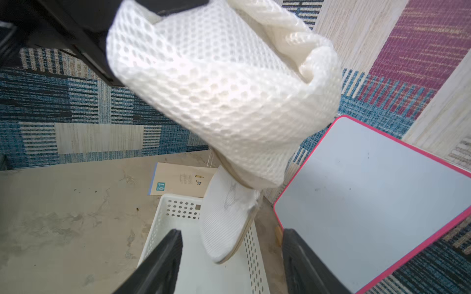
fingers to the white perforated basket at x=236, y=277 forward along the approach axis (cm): 17
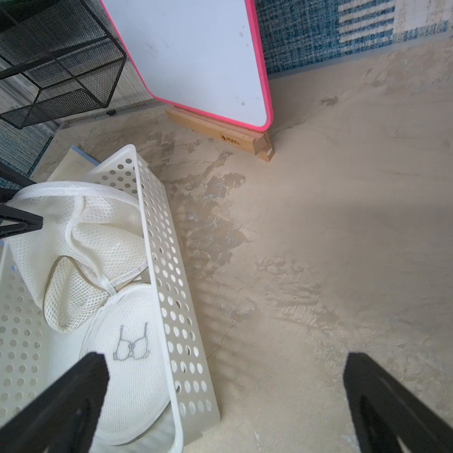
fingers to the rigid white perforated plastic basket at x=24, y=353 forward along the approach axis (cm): 16
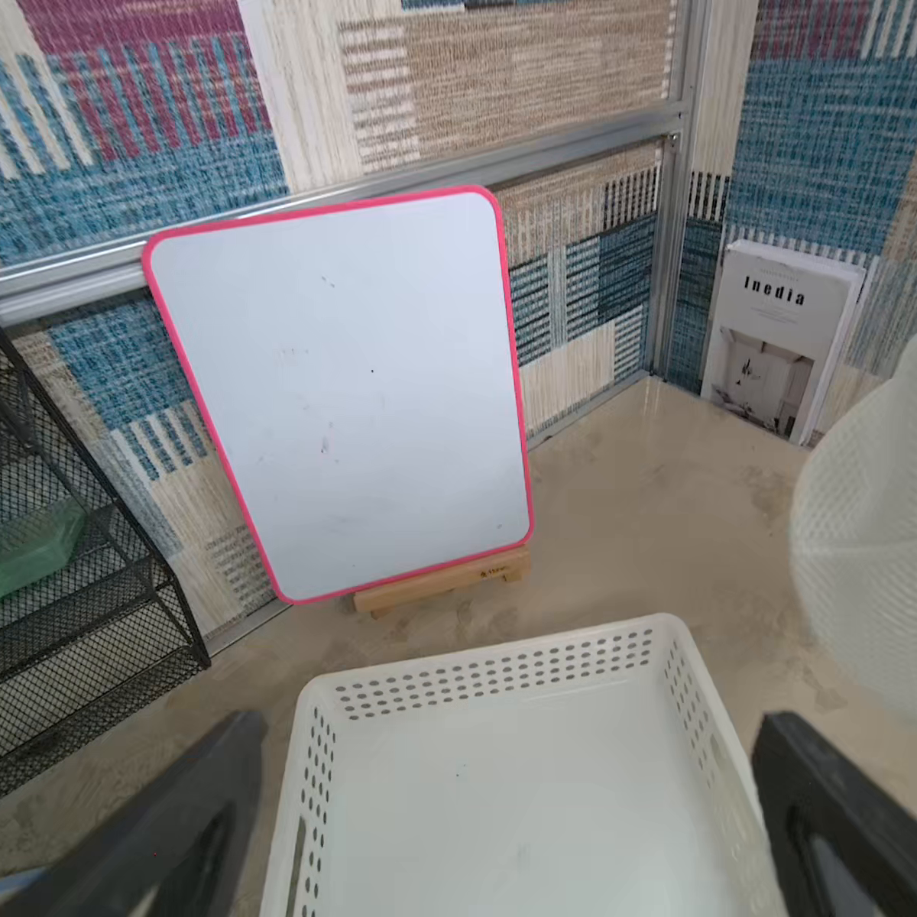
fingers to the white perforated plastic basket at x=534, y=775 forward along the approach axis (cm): 21
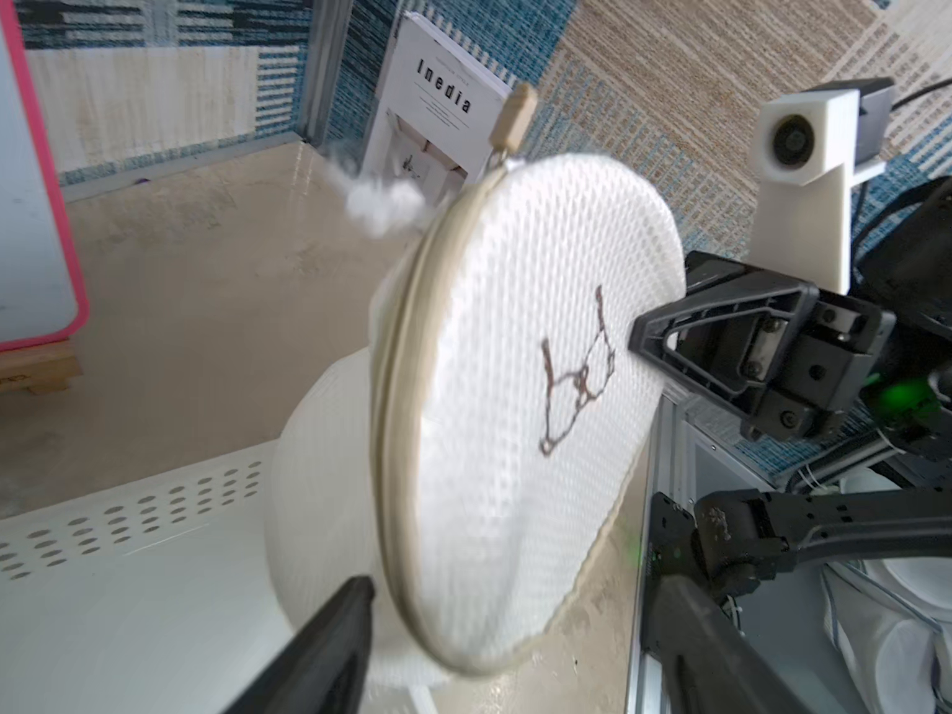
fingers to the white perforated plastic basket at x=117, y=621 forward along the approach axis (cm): 10
